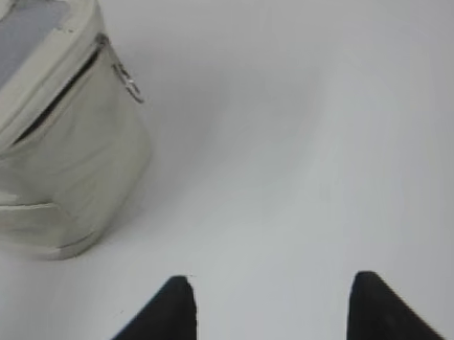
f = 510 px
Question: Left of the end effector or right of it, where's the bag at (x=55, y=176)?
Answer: Hmm, left.

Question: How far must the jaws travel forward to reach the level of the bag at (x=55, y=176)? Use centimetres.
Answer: I'd say 19.4 cm.

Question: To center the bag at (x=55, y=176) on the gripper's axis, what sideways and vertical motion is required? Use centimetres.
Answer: Go 12.7 cm left and 3.7 cm down.

